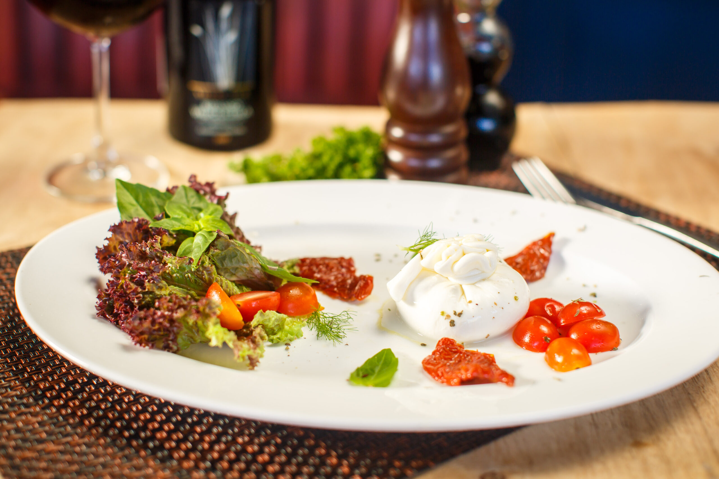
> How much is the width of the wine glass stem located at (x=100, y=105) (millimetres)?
9mm
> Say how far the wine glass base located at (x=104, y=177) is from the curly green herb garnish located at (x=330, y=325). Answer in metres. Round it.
0.25m
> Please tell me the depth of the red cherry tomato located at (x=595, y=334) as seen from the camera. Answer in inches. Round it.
16in
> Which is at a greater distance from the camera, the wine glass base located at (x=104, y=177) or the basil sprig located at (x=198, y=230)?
the wine glass base
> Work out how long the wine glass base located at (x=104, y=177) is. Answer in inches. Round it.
3in
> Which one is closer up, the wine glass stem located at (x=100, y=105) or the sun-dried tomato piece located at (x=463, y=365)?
the sun-dried tomato piece
